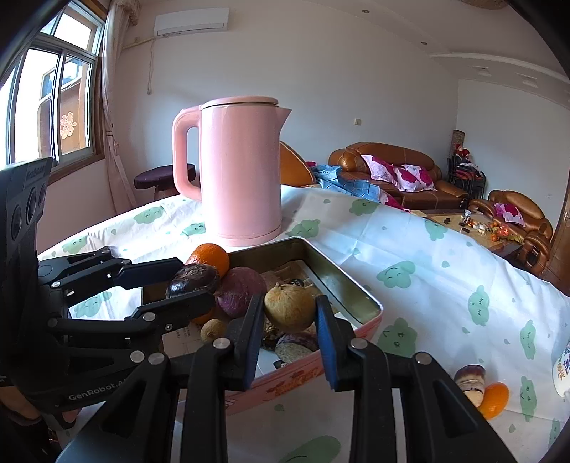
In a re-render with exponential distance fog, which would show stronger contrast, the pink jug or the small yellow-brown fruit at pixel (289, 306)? the small yellow-brown fruit
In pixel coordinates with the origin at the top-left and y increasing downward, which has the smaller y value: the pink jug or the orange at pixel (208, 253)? the pink jug
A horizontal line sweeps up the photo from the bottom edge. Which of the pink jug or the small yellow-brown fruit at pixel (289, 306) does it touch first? the small yellow-brown fruit
